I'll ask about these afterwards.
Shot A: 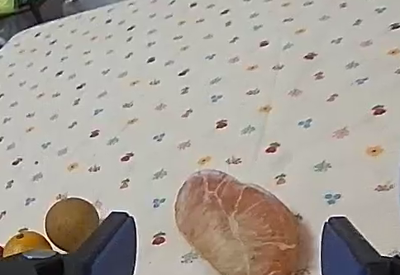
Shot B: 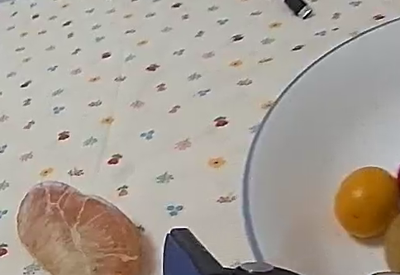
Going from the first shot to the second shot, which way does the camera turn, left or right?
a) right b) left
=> a) right
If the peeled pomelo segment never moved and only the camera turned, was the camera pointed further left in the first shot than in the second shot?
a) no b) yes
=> b) yes
